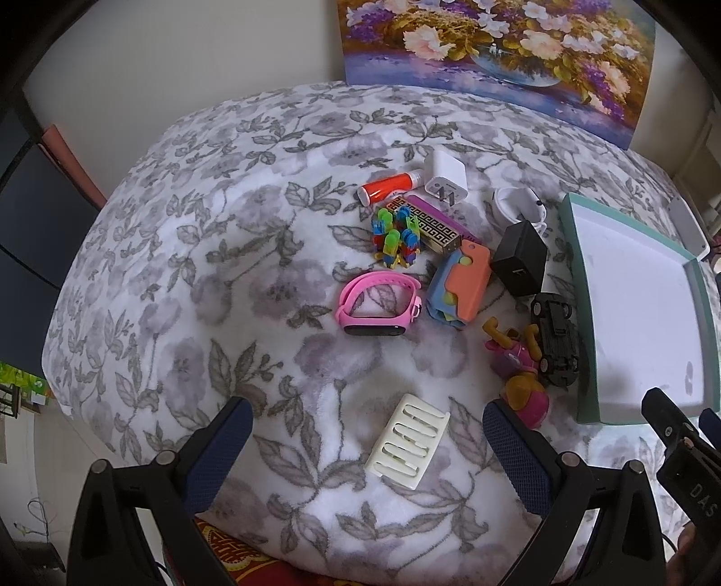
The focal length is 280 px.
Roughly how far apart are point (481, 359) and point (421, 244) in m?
0.11

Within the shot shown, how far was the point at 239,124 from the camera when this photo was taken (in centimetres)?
36.9

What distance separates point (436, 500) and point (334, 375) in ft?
0.39

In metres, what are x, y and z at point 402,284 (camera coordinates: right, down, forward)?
(0.030, -0.026, 0.222)

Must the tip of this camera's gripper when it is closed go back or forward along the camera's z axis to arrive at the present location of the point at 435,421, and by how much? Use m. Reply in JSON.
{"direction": "forward", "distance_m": 0.024}

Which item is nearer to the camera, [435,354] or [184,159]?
[435,354]

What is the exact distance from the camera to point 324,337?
0.21 m

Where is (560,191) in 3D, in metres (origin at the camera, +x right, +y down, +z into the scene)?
(0.235, -0.151, 0.246)

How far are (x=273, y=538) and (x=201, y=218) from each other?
0.34 meters

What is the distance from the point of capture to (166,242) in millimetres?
275

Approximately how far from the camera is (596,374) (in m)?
0.15

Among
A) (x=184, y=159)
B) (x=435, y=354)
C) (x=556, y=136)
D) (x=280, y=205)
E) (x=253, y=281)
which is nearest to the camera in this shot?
(x=435, y=354)

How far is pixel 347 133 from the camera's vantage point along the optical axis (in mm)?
312

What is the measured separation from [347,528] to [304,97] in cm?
60.4

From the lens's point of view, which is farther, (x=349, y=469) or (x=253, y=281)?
(x=253, y=281)

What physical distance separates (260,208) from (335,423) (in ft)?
0.76

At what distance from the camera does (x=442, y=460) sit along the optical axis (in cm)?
17.0

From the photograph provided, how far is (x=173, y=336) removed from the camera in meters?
0.23

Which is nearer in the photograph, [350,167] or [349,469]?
[349,469]

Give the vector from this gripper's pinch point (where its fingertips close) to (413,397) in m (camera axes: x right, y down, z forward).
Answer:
(0.030, 0.014, 0.032)

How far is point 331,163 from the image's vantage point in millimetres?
288

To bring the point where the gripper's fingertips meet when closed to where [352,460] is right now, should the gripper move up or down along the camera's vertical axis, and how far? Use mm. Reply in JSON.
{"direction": "down", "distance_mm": 66}

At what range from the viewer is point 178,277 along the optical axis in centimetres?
25.1

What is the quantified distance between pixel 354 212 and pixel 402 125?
17.6 cm

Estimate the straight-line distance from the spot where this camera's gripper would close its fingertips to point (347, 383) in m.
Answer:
0.07

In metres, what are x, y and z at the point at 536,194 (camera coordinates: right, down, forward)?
(0.194, -0.140, 0.248)

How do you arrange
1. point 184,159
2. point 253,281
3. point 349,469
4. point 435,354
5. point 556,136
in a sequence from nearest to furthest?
point 349,469, point 435,354, point 253,281, point 556,136, point 184,159
